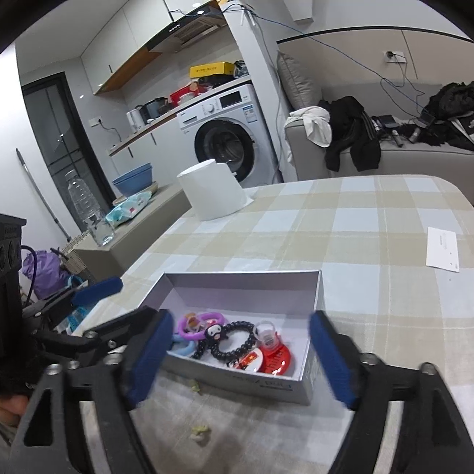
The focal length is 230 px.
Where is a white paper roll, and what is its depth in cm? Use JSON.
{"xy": [212, 190], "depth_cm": 47.2}
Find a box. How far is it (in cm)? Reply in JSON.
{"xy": [214, 68], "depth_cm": 112.0}
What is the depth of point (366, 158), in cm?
88.2
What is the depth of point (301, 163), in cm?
108.2
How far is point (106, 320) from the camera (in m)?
0.323
